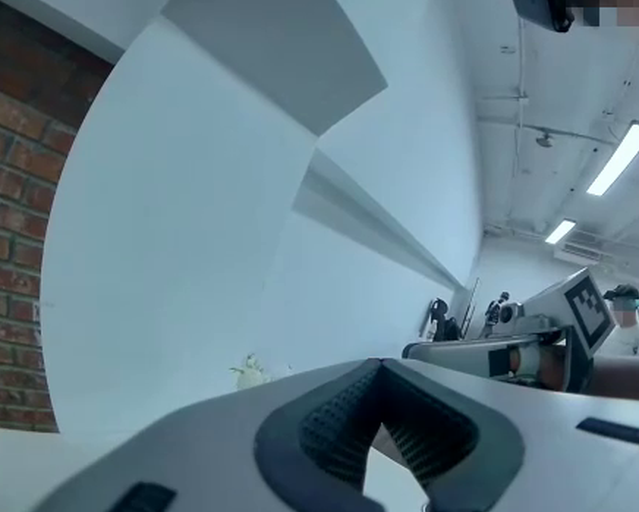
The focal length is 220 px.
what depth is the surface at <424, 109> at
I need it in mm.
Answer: About 784 millimeters.
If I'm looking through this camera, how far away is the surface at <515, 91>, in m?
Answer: 1.048 meters.
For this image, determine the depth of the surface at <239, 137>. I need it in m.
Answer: Approximately 0.341 meters.
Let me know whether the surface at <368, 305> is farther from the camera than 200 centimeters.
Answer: Nope.
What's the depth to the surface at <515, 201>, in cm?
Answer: 242.8 centimeters, roughly.
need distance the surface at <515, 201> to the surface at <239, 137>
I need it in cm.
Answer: My estimate is 368.6 centimeters.
